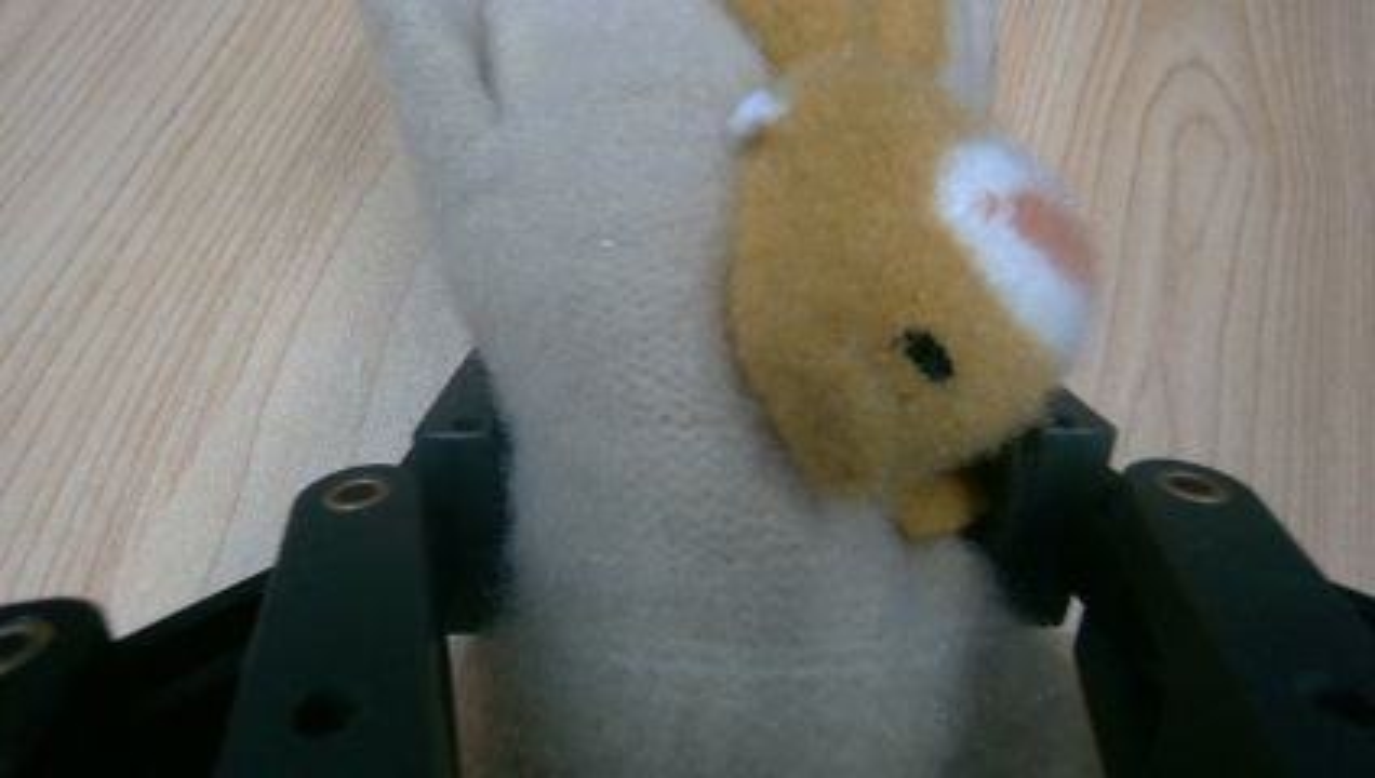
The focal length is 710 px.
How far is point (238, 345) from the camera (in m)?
0.114
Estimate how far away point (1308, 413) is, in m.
0.110
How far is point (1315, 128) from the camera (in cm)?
12.9
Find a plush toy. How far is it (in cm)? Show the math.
Position in the image: (909, 286)
Opposite edges: (731, 269), (1088, 269)
Span in pixels = 1088 - 731 = 357 px
Actual span: about 3.9 cm
Distance = focal length * actual span / span in pixels = 710 * 3.9 / 357 = 7.8 cm
